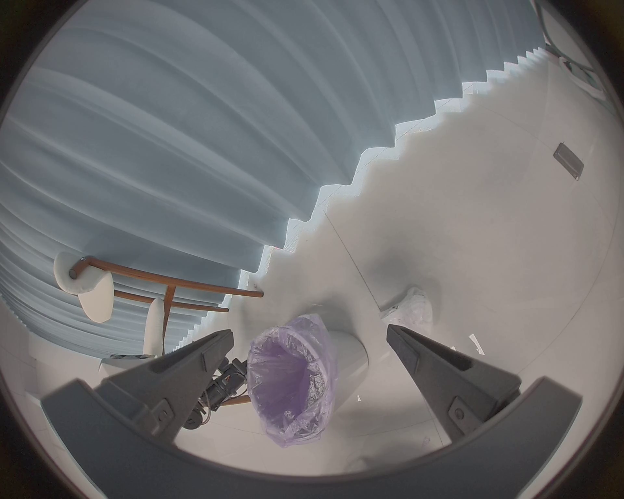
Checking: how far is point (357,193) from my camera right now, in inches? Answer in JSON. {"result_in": 22.5}
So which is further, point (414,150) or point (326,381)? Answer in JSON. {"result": "point (414,150)"}
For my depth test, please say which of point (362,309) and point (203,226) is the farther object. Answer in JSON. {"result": "point (203,226)"}
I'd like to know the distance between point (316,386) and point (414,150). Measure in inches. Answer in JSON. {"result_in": 27.3}
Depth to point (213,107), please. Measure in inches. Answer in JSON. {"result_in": 12.1}
